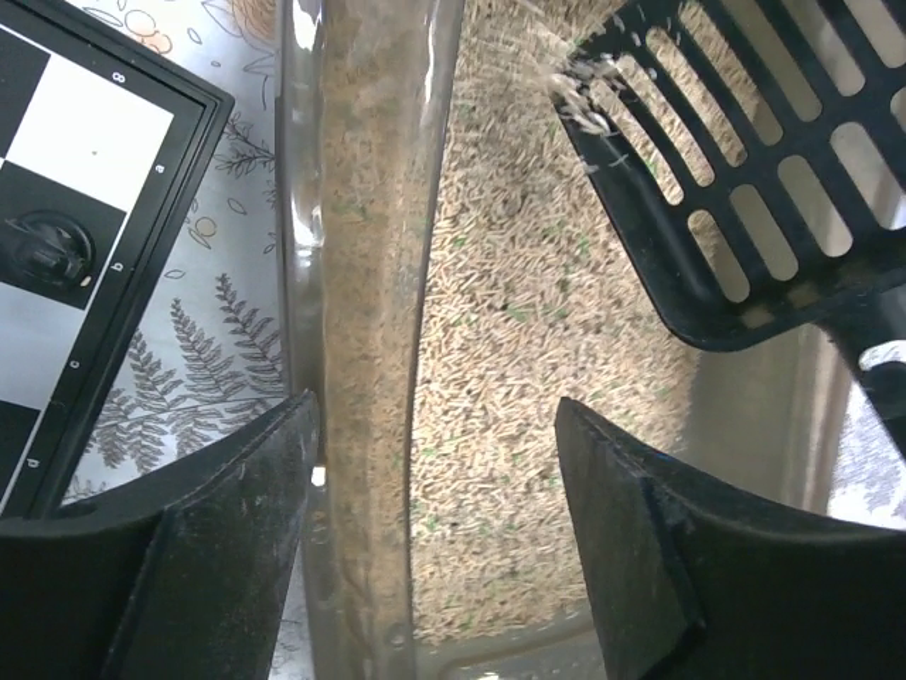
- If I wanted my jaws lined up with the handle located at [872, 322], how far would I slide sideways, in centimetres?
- Right: 11.8 cm.
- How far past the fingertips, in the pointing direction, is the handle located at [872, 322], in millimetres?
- Approximately 19 mm.
